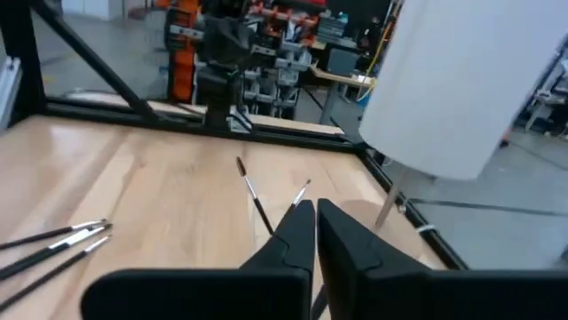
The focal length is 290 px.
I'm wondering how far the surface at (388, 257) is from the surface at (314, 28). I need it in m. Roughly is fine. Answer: Around 2.27 m.
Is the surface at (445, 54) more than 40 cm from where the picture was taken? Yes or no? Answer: No.
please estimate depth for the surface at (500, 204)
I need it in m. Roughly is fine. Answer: Around 2.61 m.
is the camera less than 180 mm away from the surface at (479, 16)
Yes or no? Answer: No.
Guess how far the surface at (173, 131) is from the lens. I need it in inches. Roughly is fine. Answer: Around 25 in.
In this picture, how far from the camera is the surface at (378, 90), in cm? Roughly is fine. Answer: Around 34 cm.
